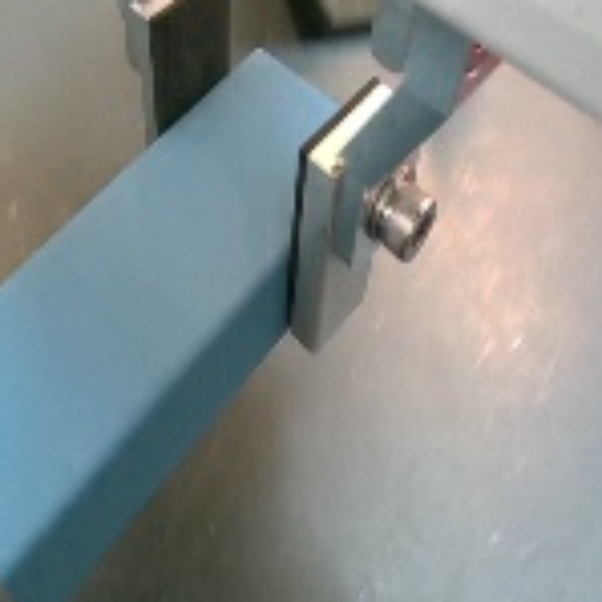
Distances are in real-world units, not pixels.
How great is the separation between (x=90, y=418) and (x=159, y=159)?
0.174ft

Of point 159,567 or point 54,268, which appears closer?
point 54,268

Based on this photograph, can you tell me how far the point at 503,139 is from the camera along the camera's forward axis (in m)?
0.250

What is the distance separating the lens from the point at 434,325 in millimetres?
206

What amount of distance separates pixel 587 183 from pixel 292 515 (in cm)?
14.9

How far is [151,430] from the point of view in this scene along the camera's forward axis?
12.0 centimetres

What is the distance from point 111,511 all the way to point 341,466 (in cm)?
7.7

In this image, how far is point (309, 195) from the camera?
0.124 meters

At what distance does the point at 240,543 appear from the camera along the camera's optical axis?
0.165 metres

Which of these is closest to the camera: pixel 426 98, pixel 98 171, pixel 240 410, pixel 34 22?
pixel 426 98

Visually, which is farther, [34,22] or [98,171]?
[34,22]

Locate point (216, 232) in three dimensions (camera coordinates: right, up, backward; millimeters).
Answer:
(-19, 11, -139)

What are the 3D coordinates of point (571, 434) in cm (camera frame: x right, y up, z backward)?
(7.9, -3.0, -19.4)

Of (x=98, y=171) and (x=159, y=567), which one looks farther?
(x=98, y=171)

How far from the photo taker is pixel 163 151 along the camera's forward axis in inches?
5.85

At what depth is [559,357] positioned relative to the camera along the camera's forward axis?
207 mm

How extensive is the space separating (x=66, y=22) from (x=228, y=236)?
0.519 feet

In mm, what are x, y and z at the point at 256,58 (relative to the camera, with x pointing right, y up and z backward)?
(-12, 47, -166)

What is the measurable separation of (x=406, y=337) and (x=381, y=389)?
0.018 meters

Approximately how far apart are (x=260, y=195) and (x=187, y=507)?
0.068 metres

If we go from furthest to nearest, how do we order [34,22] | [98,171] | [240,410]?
[34,22]
[98,171]
[240,410]

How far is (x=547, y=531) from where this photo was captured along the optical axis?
17.9 cm

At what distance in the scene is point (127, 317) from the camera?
127 mm
